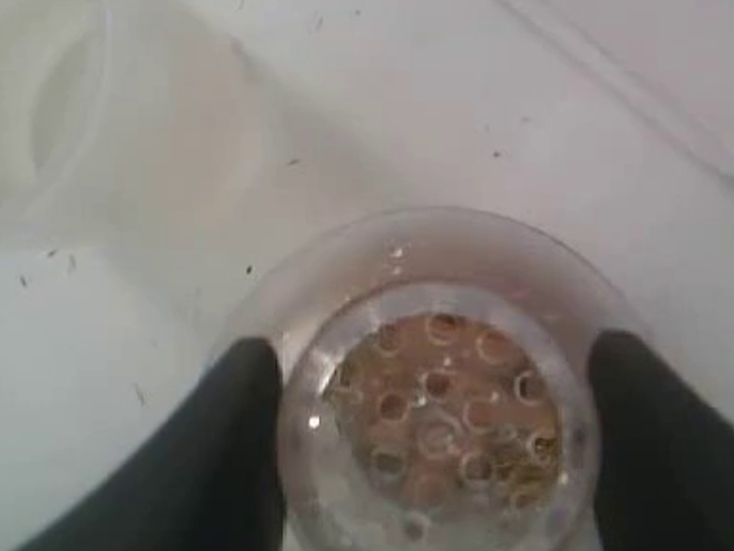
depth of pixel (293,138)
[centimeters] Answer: 33.4 cm
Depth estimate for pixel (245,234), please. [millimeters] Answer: 337 mm
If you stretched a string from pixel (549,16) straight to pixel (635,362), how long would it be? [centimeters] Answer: 23.1 cm
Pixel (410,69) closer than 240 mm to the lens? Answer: no
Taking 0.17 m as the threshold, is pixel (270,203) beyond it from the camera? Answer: yes
